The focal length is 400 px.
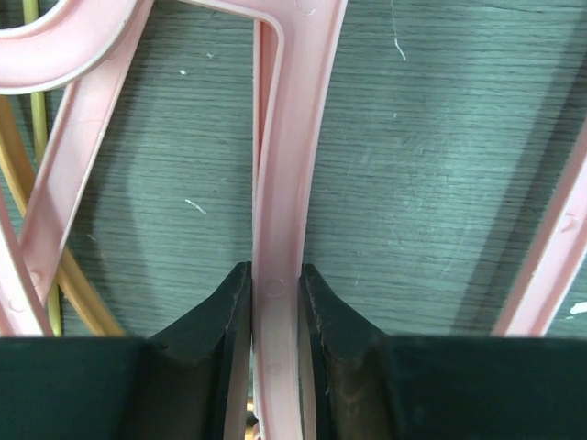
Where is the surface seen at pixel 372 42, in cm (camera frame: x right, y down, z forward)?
(2.7, -6.1, 13.7)

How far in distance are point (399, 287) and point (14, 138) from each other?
0.159 meters

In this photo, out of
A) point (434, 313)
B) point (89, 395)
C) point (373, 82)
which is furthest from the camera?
point (434, 313)

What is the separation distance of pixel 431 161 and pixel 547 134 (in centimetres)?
4.0

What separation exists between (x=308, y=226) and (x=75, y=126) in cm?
9.2

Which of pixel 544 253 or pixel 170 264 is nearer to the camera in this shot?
pixel 544 253

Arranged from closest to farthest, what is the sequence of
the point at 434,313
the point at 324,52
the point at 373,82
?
the point at 324,52 < the point at 373,82 < the point at 434,313

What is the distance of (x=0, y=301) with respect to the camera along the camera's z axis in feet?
0.460

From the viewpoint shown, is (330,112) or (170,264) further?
(170,264)

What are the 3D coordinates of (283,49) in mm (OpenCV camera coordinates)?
(-3, -51, 119)

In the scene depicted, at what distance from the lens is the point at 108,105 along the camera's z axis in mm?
134

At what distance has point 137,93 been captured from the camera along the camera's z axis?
0.482 feet

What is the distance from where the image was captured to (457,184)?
0.149 m

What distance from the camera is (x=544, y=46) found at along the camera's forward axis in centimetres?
13.4

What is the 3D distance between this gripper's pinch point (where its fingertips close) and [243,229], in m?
0.023

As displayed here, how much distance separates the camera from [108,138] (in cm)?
15.2

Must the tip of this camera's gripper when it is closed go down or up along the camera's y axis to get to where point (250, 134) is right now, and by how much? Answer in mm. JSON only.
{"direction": "up", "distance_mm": 52}

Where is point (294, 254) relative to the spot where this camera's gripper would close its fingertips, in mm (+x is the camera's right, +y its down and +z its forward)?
(8, -8, -14)

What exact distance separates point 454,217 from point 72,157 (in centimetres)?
14.3

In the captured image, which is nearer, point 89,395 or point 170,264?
point 89,395

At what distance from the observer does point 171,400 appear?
4.3 centimetres

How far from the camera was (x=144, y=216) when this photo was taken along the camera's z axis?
0.161m

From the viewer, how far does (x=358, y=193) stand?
0.153 m

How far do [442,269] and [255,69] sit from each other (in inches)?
4.11

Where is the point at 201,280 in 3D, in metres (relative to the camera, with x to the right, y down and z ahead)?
(-0.039, 0.026, 0.167)

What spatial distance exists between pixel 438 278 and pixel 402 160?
0.165ft

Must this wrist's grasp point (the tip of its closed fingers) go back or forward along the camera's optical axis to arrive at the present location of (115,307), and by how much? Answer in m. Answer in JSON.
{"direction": "forward", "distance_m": 0.025}
